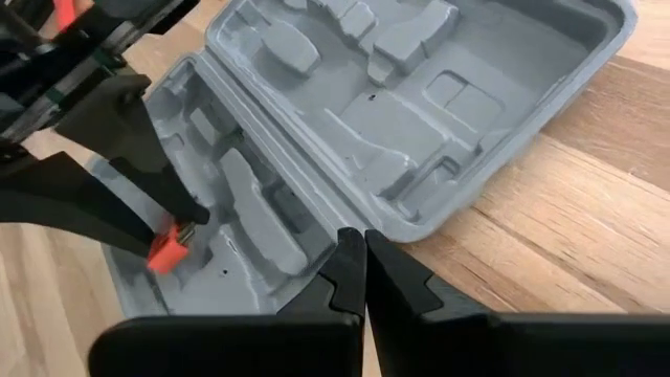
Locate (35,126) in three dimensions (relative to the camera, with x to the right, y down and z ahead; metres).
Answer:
(-0.125, -0.026, 0.141)

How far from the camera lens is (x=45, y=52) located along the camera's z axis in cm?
12.9

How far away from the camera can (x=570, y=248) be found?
0.418 ft

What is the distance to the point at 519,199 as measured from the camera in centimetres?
14.0

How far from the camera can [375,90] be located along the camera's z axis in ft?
0.59

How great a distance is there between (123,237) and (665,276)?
0.716 ft

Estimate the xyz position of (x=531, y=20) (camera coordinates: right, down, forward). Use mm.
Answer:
(94, -80, 159)

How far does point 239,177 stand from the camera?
0.20 meters

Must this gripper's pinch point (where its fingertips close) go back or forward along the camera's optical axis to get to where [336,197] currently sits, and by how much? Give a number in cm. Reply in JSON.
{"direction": "forward", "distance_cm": 5.1}

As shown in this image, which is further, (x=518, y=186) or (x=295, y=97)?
(x=295, y=97)

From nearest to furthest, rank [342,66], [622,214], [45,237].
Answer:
1. [622,214]
2. [342,66]
3. [45,237]

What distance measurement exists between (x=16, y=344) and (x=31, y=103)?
0.23 meters

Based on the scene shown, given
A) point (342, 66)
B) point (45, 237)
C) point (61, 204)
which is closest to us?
point (61, 204)

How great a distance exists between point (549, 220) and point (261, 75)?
0.583ft

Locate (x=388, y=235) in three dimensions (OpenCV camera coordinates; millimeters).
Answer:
(23, 19, 141)

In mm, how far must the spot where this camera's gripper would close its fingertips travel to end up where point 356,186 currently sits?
52

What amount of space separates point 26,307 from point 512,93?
365 millimetres

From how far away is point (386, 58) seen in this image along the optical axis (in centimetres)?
17.8

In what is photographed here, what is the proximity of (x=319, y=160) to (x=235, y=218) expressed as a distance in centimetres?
6.6

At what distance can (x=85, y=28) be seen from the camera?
135 millimetres

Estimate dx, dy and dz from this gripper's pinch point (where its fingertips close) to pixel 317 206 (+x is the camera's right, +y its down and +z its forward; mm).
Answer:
(-18, -10, 48)

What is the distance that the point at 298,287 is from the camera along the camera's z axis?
0.550ft

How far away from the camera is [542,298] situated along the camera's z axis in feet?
0.41

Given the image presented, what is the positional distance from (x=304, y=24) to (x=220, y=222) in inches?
5.36

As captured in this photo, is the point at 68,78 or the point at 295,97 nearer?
the point at 68,78

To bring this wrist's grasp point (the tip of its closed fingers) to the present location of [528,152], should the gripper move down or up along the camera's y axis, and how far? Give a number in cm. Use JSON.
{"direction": "up", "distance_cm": 3.4}
